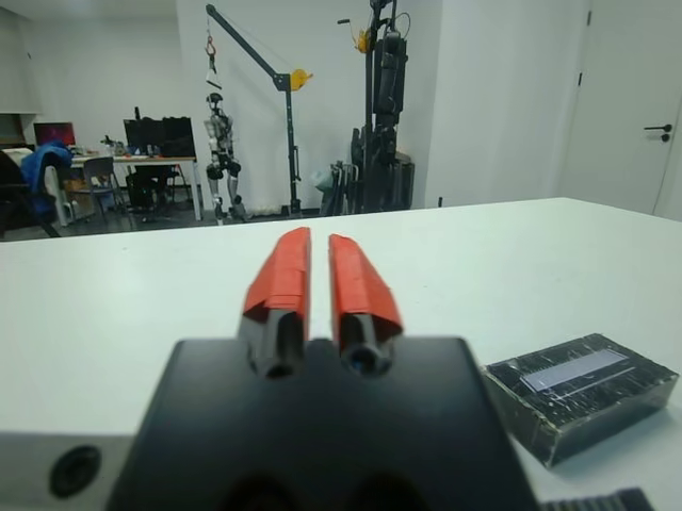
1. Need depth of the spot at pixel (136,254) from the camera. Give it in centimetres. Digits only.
47.9
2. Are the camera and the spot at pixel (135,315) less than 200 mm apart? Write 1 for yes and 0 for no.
0
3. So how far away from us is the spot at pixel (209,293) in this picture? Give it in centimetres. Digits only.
37.4
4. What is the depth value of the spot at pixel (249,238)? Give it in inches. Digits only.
22.2
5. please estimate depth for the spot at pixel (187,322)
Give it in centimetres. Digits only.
32.2
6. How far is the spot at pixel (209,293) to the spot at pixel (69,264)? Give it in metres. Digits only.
0.233
